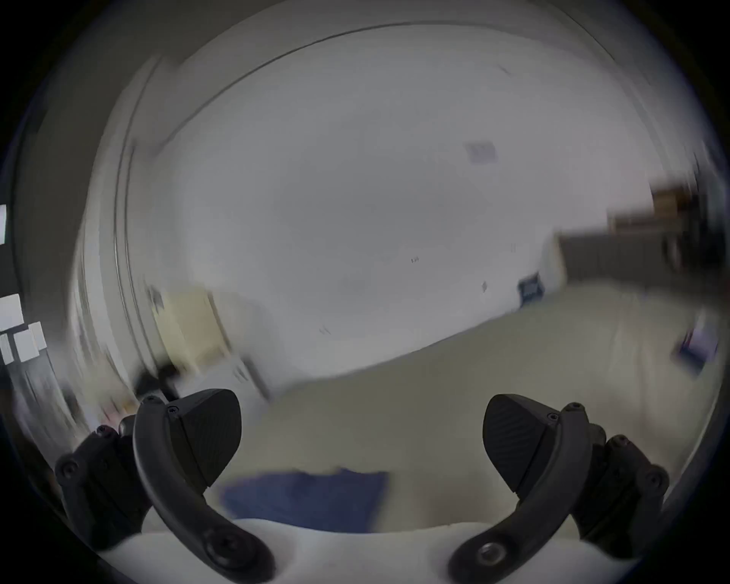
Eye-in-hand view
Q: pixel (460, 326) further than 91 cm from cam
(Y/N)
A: Y
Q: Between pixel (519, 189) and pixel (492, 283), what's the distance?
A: 63.6 cm
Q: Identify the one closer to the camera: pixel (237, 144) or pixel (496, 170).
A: Pixel (496, 170)
